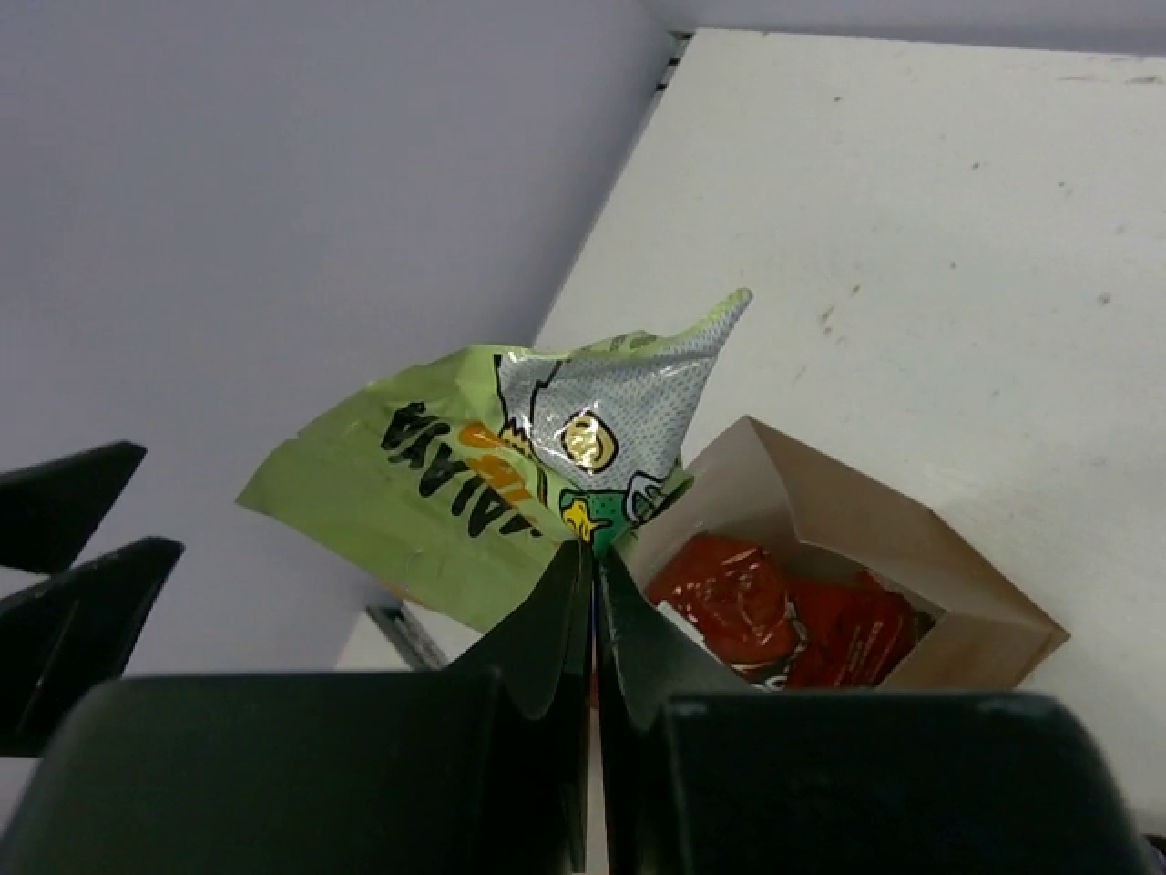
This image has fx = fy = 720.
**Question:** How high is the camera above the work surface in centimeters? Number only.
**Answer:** 51.7

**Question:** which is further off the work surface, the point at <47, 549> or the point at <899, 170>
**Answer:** point at <47, 549>

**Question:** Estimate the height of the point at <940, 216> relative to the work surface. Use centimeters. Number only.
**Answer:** 0.0

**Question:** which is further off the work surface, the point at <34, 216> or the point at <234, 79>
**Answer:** point at <34, 216>

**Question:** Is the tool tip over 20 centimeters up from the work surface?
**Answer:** yes

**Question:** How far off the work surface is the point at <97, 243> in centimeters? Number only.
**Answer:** 38.6

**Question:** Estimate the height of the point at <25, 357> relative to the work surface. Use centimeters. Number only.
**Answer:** 40.0

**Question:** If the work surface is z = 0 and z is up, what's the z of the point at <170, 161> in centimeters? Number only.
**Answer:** 36.3

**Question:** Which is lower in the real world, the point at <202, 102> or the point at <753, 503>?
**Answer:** point at <753, 503>

